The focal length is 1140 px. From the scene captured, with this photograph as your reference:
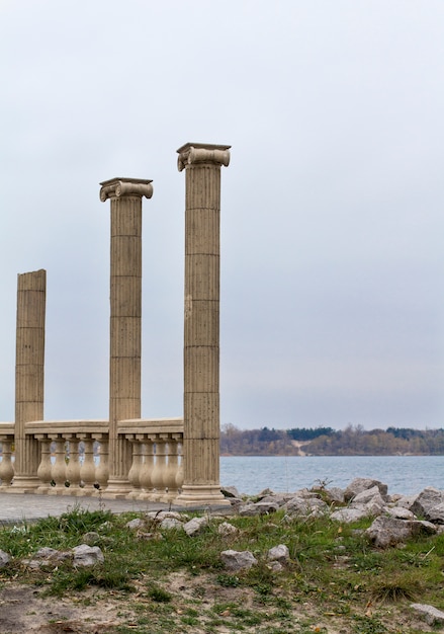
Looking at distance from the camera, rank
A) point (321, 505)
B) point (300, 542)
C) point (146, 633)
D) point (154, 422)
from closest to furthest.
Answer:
point (146, 633) < point (300, 542) < point (321, 505) < point (154, 422)

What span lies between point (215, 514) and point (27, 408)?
678 centimetres

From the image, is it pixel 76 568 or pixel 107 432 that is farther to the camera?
pixel 107 432

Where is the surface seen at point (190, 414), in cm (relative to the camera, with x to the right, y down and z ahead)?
(-44, 136, 1591)

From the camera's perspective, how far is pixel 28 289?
67.5ft

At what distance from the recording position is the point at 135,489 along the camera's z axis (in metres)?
17.6

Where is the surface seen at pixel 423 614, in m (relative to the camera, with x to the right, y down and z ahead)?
(1.70, 2.51, 9.67)

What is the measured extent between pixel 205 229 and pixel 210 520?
188 inches

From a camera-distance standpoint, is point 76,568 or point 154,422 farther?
point 154,422

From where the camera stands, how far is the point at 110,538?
1151 cm

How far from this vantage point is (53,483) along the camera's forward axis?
2084cm

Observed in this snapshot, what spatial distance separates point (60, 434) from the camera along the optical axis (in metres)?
19.2

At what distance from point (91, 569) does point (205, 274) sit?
6.64 meters

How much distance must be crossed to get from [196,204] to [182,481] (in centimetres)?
395

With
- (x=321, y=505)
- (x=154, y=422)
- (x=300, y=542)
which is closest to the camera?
(x=300, y=542)

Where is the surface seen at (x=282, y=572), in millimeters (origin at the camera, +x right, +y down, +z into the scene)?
(560, 2355, 10531)

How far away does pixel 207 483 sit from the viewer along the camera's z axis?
52.0 feet

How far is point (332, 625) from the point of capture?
944 cm

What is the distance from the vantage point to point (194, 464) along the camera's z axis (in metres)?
15.8

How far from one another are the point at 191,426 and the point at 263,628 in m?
6.79

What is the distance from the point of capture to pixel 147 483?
680 inches

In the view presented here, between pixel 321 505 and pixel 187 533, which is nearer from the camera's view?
pixel 187 533

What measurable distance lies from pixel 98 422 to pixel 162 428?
6.82ft
